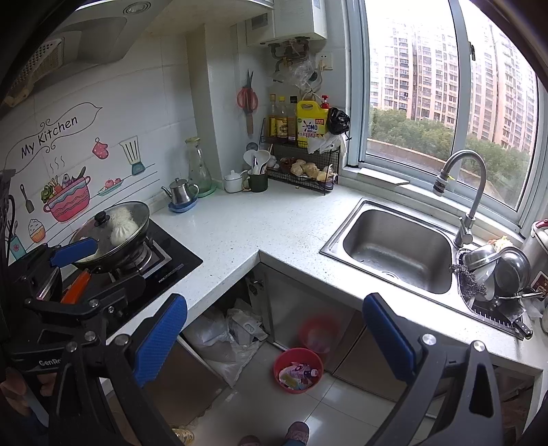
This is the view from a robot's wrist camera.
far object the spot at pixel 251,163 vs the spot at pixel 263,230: The spot at pixel 251,163.
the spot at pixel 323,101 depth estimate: 70.9 cm.
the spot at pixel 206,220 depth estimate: 72.8 cm.
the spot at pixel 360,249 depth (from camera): 82.7 cm.
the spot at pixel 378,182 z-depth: 81.3 cm.
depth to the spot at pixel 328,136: 73.9 cm.
